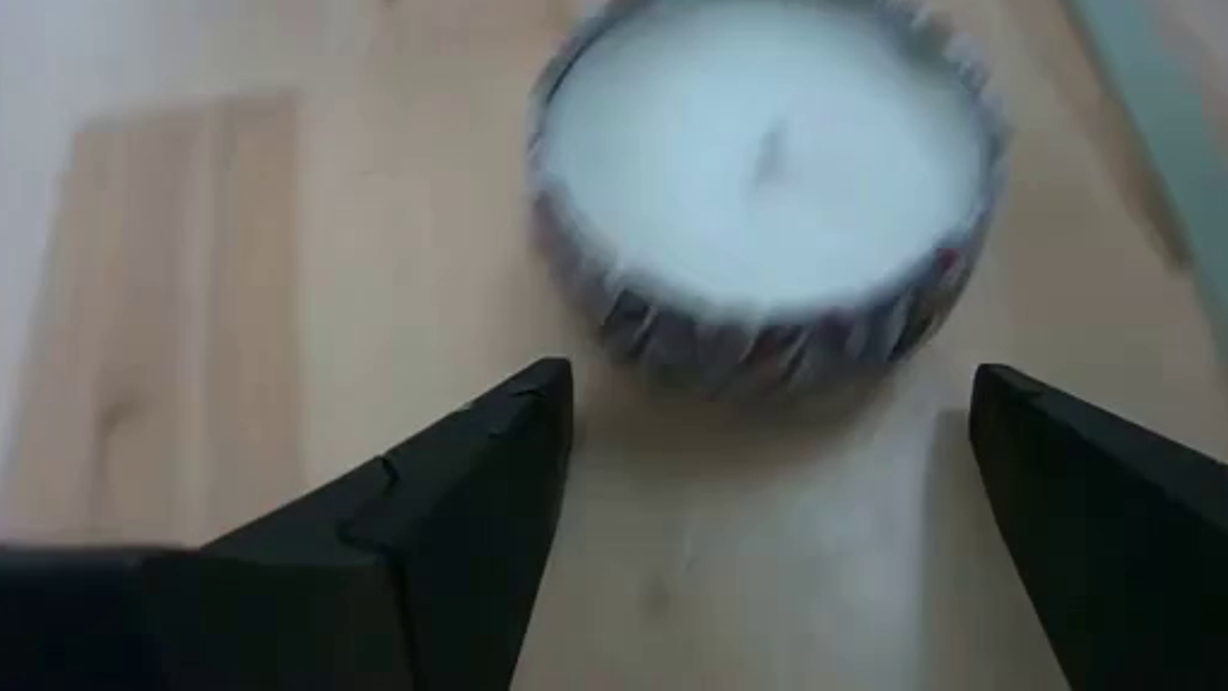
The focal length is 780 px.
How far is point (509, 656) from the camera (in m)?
0.082
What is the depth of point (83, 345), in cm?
11.4
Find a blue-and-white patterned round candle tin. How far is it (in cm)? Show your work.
Pixel: (766, 128)
Edge pixels: (531, 160), (998, 187)
Apparent size = √((998 − 531)² + (187 − 160)²) = 468 px
True size ≈ 5.6 cm
Distance = focal length × true size / apparent size = 780 × 5.6 / 468 = 9.3 cm
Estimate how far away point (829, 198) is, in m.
0.092
